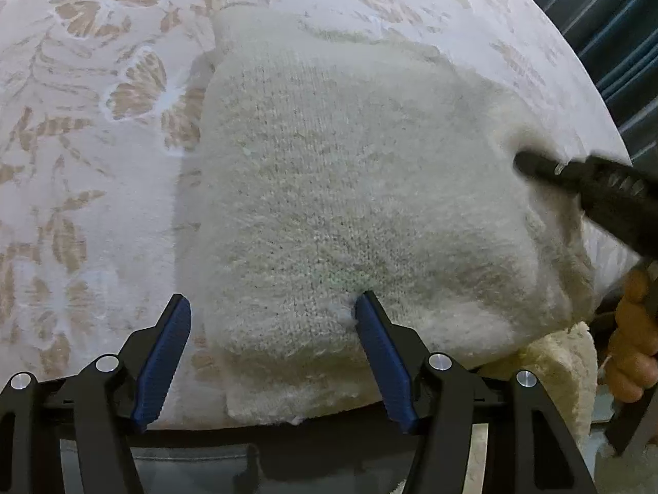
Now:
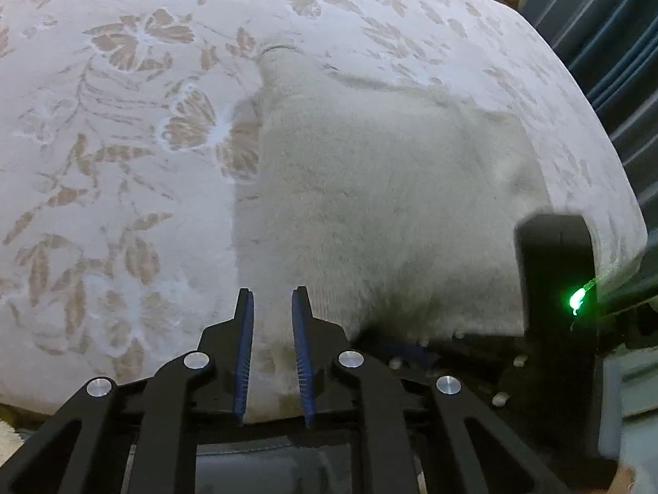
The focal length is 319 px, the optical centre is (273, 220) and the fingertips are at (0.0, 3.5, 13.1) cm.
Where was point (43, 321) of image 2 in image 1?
out of view
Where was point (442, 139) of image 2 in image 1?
[429, 95]
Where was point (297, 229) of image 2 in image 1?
[237, 209]
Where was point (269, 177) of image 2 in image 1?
[210, 147]
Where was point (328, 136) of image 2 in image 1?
[279, 97]
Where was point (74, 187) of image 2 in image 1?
[12, 164]
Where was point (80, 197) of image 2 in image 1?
[17, 175]
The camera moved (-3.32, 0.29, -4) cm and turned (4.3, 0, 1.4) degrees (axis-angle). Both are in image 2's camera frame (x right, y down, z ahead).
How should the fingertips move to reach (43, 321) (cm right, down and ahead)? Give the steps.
Match in image 1: out of view, so can't triangulate
Depth by eye ≈ 17.0 cm
Right of the camera ≈ -15.9 cm
Down from the camera ≈ 7.0 cm
Offset = (right, down, depth) - fingertips = (-15.9, 7.0, 17.0) - (0.0, 3.5, 13.1) = (-15.9, 3.5, 3.9) cm
Between the fingers? no
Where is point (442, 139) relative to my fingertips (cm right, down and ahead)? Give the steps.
Match in image 1: (429, 95)
Lens distortion: too large to triangulate
Depth by eye ≈ 20.8 cm
Right of the camera ≈ 12.6 cm
Down from the camera ≈ -6.0 cm
Offset = (right, down, depth) - fingertips = (12.6, -6.0, 20.8) - (0.0, 3.5, 13.1) = (12.6, -9.5, 7.7) cm
Between the fingers? no
